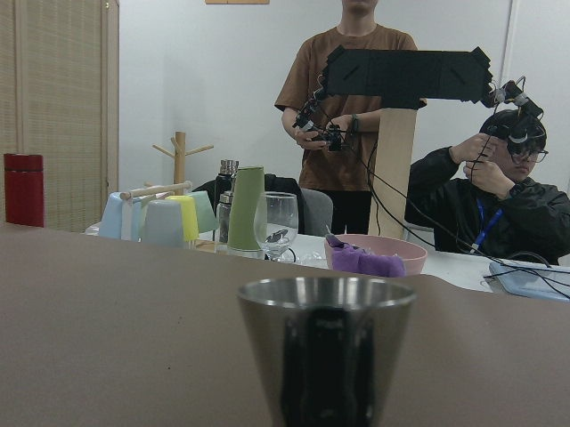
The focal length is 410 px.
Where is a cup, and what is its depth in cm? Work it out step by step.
Position in the image: (325, 334)
Edges: (254, 352), (397, 352)
Size in the image = 397 - 254 = 143 px
True size ≈ 6.7 cm
Depth = focal length × true size / size in the image = 410 × 6.7 / 143 = 19.2 cm
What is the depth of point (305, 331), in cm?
17.7
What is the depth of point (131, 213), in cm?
74.5
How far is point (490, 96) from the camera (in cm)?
108.6
